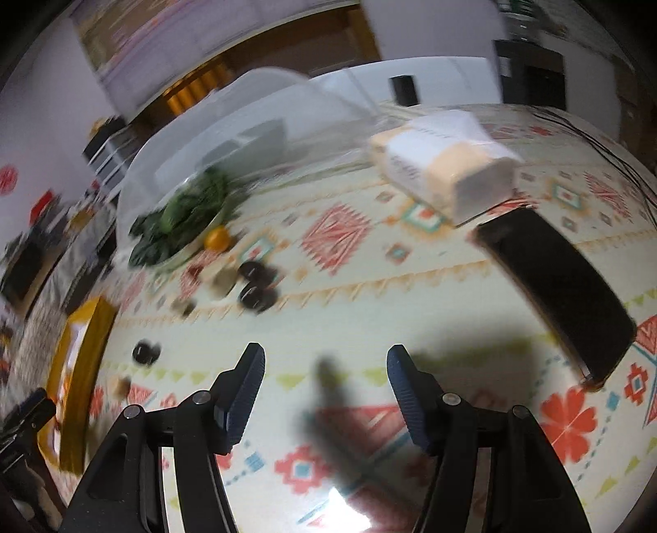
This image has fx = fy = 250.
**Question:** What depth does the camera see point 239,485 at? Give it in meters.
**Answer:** 0.123 m

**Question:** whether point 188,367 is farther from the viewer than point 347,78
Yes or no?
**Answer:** no

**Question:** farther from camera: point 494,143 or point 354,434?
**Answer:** point 494,143

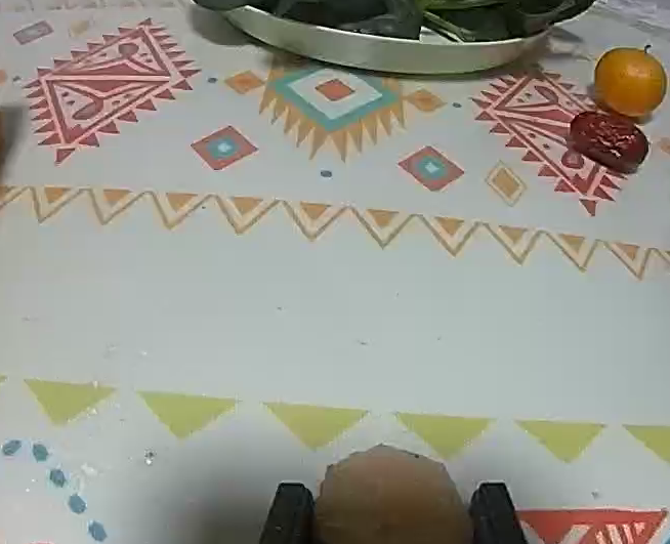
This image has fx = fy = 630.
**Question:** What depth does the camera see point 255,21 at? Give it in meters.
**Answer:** 0.247 m

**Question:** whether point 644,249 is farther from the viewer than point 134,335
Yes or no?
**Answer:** yes

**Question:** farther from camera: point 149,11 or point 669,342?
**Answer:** point 149,11

